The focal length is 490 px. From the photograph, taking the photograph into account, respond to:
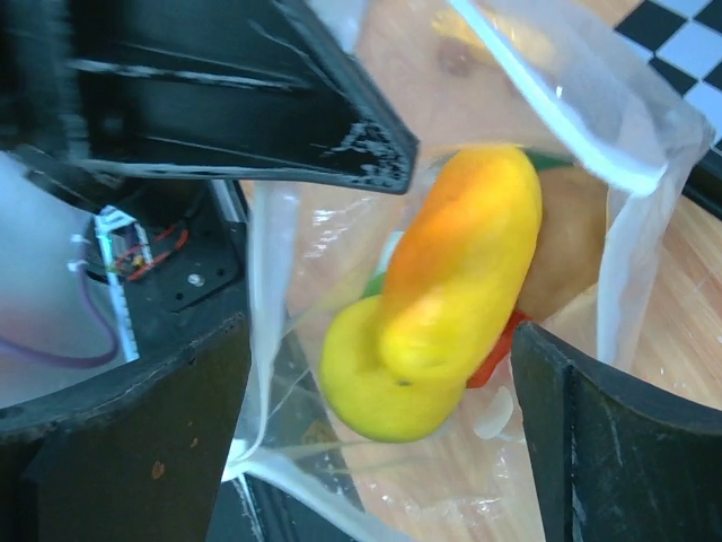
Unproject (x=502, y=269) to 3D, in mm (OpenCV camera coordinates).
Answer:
(57, -1, 189)

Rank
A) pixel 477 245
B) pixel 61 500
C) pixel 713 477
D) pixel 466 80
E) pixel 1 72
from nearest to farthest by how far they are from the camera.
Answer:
pixel 713 477 → pixel 61 500 → pixel 1 72 → pixel 477 245 → pixel 466 80

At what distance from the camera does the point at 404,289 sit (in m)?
0.197

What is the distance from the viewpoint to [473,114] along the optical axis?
1.253ft

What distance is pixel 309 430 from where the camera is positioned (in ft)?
1.127

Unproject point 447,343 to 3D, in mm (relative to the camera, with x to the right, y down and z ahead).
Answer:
(34, 29, 190)

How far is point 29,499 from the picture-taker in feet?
0.215

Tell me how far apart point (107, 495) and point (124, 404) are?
14 mm

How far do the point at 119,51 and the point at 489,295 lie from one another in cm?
14.2

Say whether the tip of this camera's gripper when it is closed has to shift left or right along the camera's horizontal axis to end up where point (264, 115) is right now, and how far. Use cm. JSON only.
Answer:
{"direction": "left", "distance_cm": 2.9}

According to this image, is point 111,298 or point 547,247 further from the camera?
point 111,298

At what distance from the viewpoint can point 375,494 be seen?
317mm

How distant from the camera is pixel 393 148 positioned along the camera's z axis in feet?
0.407

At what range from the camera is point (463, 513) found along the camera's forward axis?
0.977 ft

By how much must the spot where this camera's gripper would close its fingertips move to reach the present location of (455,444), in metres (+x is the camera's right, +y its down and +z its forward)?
(0.056, 0.096, 0.162)

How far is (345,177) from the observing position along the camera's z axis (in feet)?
0.422

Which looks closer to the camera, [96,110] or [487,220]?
[96,110]

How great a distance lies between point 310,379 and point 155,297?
0.159m

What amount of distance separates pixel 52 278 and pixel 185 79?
1.391 feet

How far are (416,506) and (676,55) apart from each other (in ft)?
1.127

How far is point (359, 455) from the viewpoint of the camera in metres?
0.328

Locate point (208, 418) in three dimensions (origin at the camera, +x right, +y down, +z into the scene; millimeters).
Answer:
(-37, 36, 120)

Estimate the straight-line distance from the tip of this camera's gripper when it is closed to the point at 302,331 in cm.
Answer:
22.5

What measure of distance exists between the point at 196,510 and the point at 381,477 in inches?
8.92

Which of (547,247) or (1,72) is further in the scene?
(547,247)

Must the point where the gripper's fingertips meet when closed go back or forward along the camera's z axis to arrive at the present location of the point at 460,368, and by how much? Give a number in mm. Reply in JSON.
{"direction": "forward", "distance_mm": 49}

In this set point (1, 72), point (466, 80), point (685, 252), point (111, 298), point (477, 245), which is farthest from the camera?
point (111, 298)
